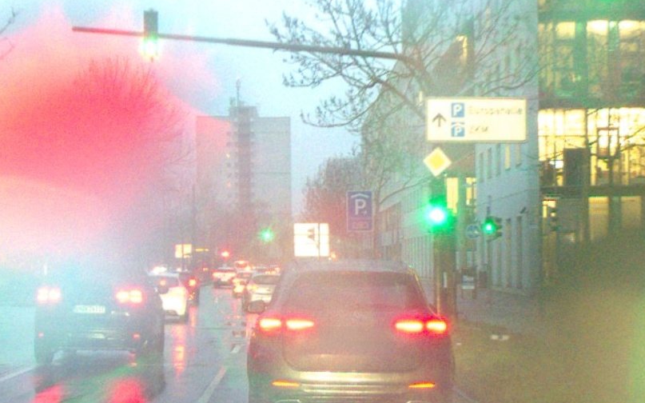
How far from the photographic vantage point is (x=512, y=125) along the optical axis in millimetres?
25037

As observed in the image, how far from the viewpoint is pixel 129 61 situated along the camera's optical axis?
216ft

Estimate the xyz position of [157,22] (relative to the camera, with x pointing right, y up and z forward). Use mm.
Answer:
(-3102, 3191, 24633)

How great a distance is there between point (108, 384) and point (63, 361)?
0.76 m

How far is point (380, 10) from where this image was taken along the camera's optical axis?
25056mm

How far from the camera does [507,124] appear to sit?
82.2 feet

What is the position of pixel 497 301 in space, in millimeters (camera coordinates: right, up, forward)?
(1466, -792, 10736)

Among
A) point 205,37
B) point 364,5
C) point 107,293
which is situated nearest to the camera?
point 107,293

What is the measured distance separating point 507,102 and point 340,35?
3.47 meters

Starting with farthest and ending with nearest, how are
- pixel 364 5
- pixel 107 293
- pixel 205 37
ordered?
pixel 364 5, pixel 205 37, pixel 107 293

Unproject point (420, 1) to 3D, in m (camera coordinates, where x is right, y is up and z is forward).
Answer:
(1.88, 3.65, 24.93)

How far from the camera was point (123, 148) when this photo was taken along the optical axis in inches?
2601

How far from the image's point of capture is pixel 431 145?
2510cm

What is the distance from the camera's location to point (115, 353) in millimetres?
20010

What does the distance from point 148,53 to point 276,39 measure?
2.47m

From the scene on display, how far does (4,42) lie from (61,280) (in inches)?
376

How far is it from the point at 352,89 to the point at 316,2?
112 inches

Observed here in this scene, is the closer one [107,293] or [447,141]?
[107,293]

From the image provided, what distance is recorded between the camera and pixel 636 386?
42.6 ft

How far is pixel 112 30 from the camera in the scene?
2498 cm

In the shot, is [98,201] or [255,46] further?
[255,46]

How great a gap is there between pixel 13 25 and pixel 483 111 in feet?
33.5
